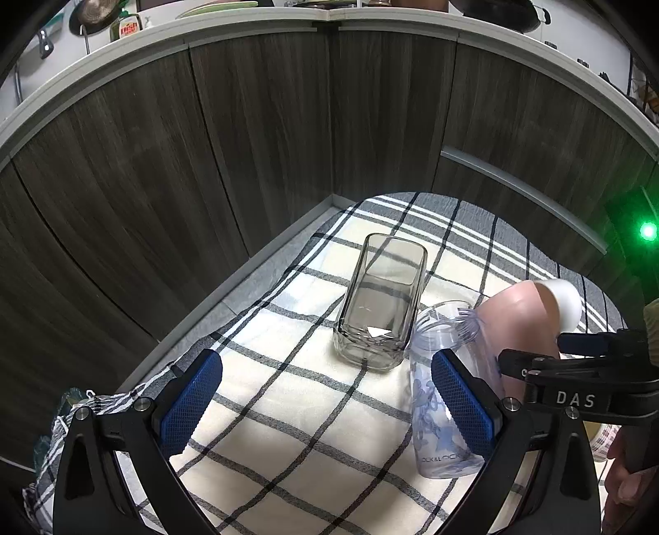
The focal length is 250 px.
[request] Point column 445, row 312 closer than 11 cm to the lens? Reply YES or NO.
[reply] NO
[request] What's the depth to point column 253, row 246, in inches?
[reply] Roughly 31.1 in
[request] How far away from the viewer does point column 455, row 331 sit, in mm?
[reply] Roughly 158 mm
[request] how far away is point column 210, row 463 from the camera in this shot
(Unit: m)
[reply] Roughly 0.150 m
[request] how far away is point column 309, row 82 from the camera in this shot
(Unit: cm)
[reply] Roughly 57.7 cm
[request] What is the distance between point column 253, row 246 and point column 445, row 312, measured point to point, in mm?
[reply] Roughly 709 mm
